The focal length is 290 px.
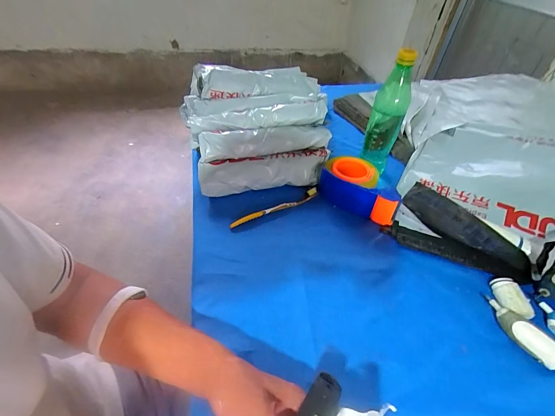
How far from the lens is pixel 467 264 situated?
460 mm

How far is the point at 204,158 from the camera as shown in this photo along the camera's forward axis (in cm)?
53.6

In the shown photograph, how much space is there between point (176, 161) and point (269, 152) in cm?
126.3

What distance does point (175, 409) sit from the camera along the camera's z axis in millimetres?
388

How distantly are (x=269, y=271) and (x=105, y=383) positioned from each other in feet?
0.852

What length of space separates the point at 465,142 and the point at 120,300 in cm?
73.0

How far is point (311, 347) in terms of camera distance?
1.190ft

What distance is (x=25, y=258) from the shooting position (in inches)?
10.70

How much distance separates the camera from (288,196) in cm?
56.4

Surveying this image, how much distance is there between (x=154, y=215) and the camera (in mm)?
1341

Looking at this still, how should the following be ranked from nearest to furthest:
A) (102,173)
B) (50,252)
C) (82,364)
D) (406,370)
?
(50,252) → (406,370) → (82,364) → (102,173)

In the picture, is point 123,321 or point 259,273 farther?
point 259,273

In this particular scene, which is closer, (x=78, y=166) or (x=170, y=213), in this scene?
(x=170, y=213)

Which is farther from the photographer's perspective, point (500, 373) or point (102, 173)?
point (102, 173)

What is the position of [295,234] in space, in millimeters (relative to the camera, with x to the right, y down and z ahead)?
(30, 46, 496)

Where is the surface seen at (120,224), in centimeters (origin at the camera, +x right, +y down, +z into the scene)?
(-70.7, 7.6, 130.5)

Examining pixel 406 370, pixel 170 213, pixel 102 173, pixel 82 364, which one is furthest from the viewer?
pixel 102 173

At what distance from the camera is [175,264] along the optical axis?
1.170 meters

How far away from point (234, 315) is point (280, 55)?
8.155 ft

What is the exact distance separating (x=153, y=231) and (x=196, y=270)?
0.944 meters

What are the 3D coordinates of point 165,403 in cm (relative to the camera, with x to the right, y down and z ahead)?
(-15.1, 26.3, 38.9)

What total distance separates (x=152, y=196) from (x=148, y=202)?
1.82 inches

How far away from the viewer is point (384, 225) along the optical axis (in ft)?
1.678
